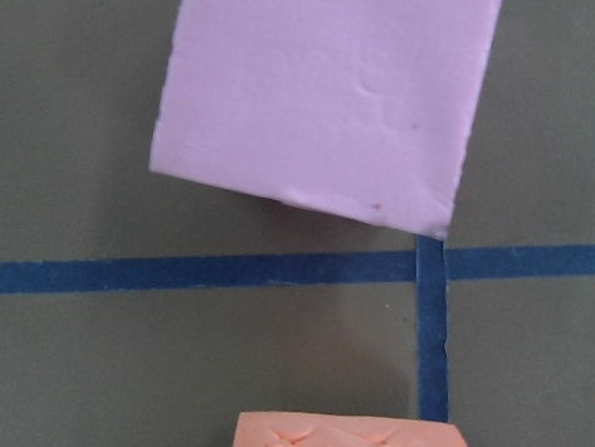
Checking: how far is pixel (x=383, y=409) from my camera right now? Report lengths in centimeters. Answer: 18.2 centimeters
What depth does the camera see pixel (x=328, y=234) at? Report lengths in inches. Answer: 6.9 inches
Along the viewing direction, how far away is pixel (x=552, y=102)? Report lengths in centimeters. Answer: 17.4 centimeters
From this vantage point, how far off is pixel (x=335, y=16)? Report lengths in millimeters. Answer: 114 millimeters
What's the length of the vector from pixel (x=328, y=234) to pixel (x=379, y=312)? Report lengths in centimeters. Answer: 2.9 centimeters
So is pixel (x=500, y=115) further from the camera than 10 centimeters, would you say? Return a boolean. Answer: true
